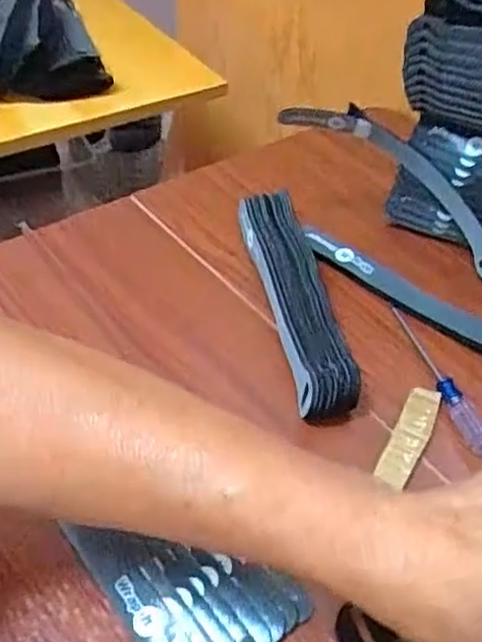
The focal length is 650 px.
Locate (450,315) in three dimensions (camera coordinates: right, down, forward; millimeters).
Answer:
(140, -3, 427)

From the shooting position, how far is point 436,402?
38.2 cm

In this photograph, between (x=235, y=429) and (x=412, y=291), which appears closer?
(x=235, y=429)

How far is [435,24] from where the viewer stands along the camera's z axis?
39.5 centimetres

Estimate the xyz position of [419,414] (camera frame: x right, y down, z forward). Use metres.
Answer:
(0.106, 0.056, 0.376)

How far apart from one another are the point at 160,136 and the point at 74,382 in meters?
1.38

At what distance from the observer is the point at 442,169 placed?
467mm

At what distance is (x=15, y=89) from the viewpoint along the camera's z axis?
0.72 metres

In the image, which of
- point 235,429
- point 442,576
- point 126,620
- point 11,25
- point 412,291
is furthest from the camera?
point 11,25

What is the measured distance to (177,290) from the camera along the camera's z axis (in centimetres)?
44.7

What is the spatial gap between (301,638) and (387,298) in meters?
0.24

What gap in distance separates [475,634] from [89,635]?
17.1cm

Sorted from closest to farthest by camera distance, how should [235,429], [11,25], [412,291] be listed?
1. [235,429]
2. [412,291]
3. [11,25]

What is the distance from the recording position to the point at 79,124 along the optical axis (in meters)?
0.67

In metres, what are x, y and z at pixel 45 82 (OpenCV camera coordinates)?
(-0.201, -0.244, 0.713)

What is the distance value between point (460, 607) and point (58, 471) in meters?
0.14

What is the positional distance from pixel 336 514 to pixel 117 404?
3.26 inches

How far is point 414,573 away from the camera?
0.20 metres

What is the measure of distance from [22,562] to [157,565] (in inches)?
2.57

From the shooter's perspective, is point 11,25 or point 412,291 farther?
point 11,25

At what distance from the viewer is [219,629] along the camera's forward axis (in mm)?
285

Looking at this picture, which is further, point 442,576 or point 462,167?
point 462,167

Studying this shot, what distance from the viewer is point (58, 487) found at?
0.724 ft
